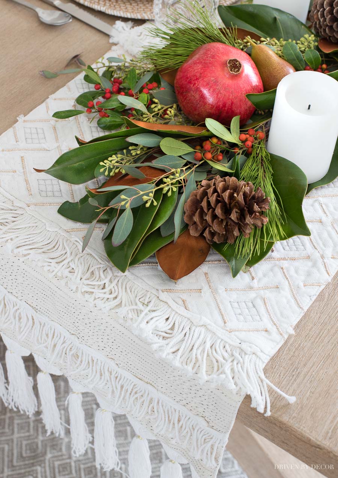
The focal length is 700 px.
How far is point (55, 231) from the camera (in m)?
0.761
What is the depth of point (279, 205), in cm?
72.4
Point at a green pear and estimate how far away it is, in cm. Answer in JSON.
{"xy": [269, 66], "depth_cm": 80.4}
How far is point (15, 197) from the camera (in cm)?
79.0
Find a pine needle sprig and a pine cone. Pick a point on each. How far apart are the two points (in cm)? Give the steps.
Pine needle sprig: pixel (275, 211), depth ≈ 71.7 cm
Pine cone: pixel (225, 209), depth ≈ 69.1 cm
Offset across the image ≈ 5.4 cm
Depth offset = 71.7 - 69.1 = 2.6 cm
Straight-line distance = sqrt(offset across the image^2 + depth offset^2) = sqrt(5.4^2 + 2.6^2) = 6.0 cm
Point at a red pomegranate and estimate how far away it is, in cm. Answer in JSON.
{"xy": [218, 84], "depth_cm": 75.1}
